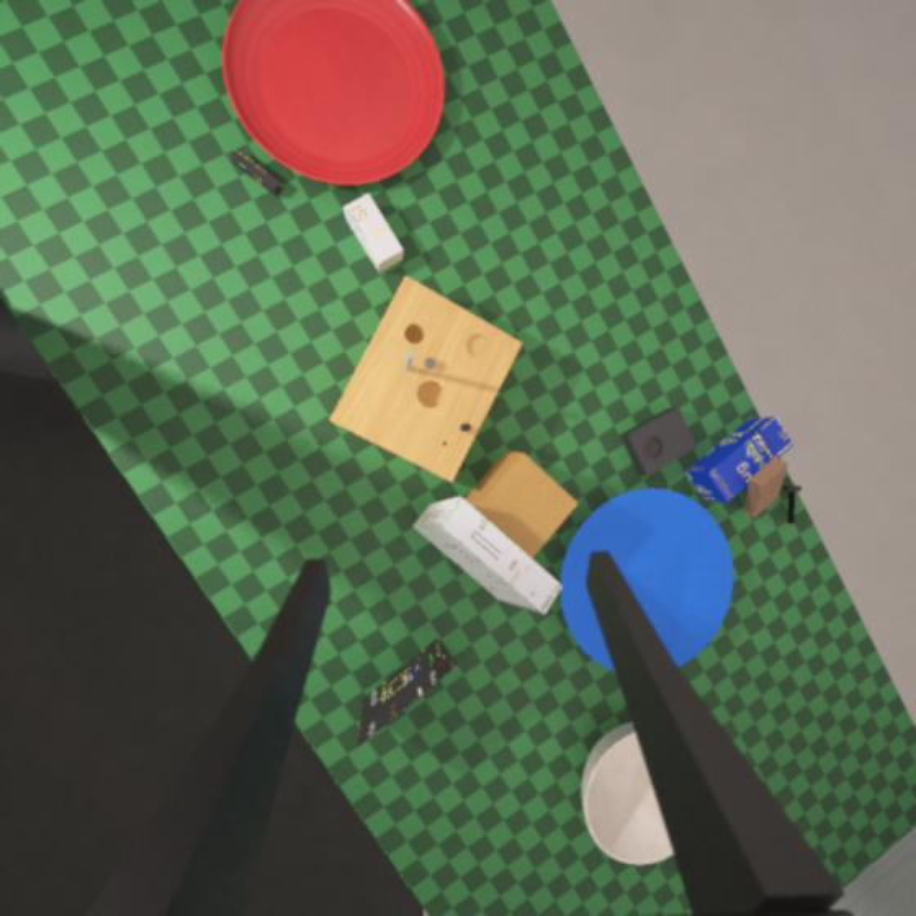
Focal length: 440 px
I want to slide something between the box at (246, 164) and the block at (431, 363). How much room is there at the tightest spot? 0.16 metres.
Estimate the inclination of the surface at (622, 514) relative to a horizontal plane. 23°.
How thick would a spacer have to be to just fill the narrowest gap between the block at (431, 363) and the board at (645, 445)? 0.17 metres.
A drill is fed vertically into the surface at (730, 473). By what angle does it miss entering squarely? 0°.
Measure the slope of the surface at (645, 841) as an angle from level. 67°.
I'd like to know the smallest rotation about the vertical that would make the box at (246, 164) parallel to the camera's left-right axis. 35°.
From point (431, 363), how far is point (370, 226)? 0.16 metres.
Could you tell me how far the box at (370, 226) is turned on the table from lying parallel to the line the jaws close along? 59°.
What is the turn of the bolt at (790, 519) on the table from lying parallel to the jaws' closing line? 88°.
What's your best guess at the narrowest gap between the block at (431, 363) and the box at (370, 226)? 0.03 metres.
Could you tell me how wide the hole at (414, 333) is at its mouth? 0.02 metres.
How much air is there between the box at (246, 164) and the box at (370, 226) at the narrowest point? 0.07 metres.
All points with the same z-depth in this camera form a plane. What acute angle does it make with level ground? 9°.
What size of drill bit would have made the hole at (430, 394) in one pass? 0.03 metres.
